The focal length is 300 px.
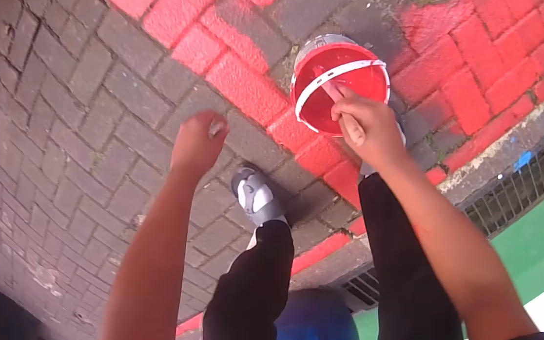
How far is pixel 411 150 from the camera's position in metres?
0.774

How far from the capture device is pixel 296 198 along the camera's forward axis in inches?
35.40

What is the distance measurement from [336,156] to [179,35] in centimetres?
51.5

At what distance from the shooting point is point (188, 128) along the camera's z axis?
1.496ft

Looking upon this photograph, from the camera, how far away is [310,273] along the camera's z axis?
43.23 inches

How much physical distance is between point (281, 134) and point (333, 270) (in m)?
0.600

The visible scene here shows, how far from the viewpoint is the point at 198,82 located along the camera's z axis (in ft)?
2.320

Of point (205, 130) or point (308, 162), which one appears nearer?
point (205, 130)

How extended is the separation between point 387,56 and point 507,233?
3.064 feet

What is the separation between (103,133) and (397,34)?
850mm

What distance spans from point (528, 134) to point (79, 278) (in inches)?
82.00

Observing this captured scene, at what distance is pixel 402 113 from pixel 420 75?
0.112 metres

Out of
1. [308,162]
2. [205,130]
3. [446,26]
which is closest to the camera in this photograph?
[205,130]

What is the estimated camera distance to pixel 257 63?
0.670 metres

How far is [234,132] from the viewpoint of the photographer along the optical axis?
2.573ft

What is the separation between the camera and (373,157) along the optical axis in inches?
15.98

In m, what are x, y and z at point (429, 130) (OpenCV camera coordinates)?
(0.433, -0.112, 0.744)

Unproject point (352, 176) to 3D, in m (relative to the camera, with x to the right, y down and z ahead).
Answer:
(0.233, 0.017, 0.852)

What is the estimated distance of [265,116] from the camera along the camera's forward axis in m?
0.757

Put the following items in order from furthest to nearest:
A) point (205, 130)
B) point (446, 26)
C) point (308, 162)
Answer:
point (308, 162), point (446, 26), point (205, 130)

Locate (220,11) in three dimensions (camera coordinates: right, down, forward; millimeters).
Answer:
(-121, -348, 593)

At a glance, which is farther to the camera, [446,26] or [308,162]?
[308,162]
